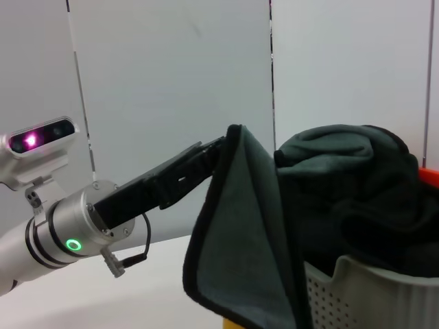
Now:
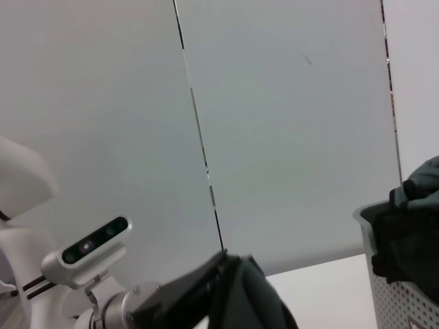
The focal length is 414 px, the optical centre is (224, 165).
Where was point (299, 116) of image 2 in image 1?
[187, 87]
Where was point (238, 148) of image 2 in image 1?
[123, 113]
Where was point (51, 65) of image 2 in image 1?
out of view
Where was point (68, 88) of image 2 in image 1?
out of view
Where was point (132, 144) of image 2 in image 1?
[0, 98]
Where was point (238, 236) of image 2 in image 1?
hidden
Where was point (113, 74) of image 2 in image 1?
out of view
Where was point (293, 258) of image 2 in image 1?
[172, 228]
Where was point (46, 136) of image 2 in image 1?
out of view
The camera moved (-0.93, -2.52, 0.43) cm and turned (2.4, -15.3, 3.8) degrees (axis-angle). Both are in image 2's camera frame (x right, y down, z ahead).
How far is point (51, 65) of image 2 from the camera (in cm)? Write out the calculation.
Same point in image 1: out of view, so can't triangulate
Depth ≈ 73.9 cm
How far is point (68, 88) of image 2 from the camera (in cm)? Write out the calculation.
Same point in image 1: out of view, so can't triangulate
Depth ≈ 74.9 cm
